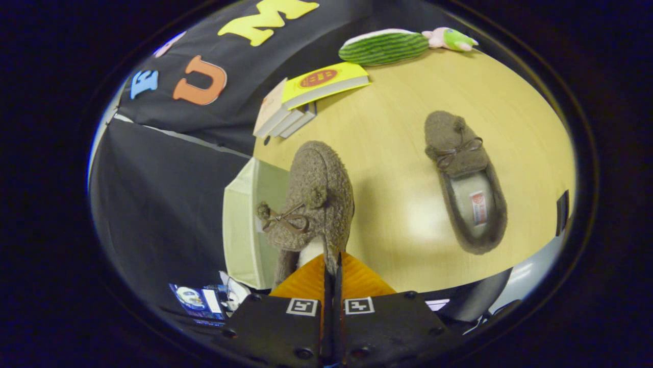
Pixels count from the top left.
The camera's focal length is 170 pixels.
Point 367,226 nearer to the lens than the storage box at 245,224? Yes
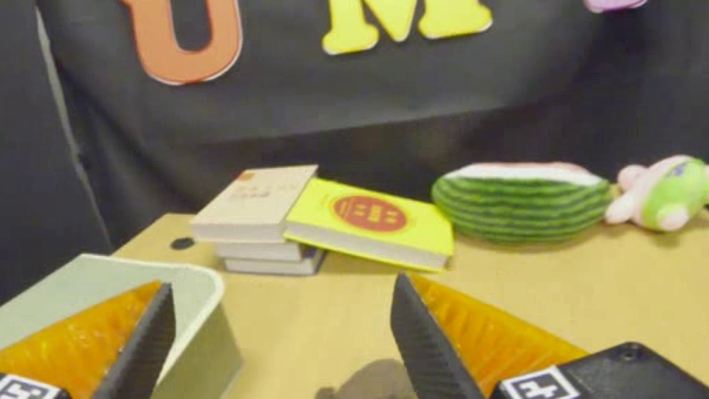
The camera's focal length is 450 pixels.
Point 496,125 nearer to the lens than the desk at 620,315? No
